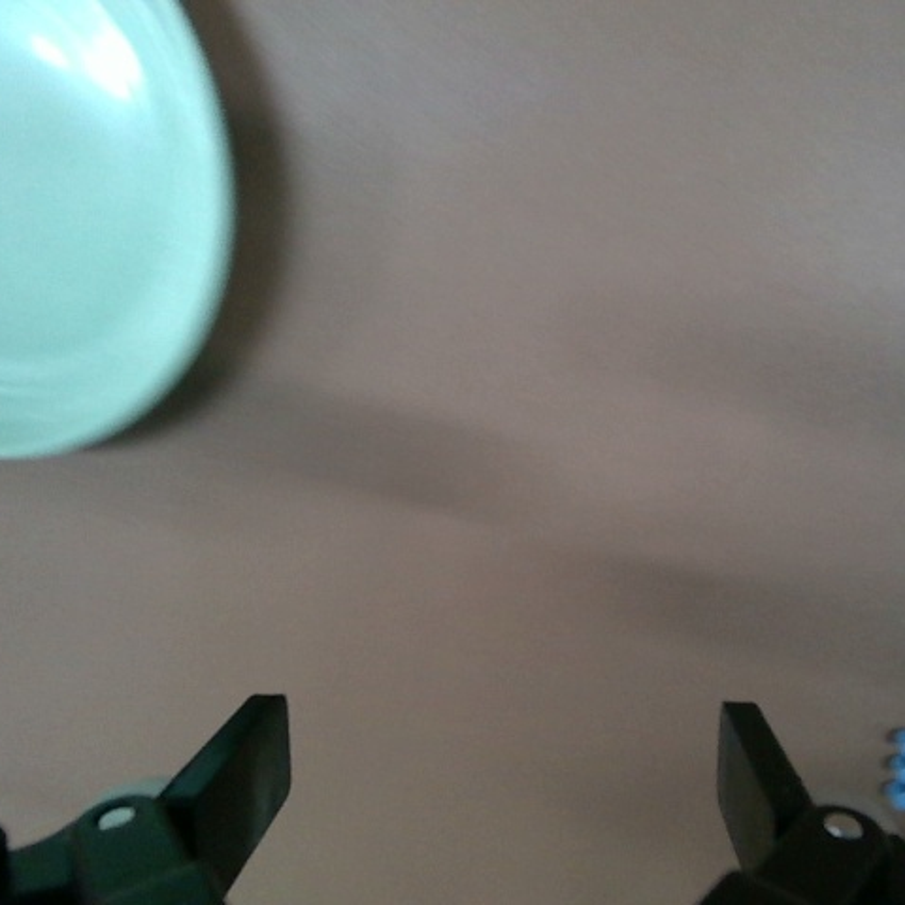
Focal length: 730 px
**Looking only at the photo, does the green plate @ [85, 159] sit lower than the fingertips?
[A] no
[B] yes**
A

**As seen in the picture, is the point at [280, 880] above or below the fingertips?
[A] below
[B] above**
A

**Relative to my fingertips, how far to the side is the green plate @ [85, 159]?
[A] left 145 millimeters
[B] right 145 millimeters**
A

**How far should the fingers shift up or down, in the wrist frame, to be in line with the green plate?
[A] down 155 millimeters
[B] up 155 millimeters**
B

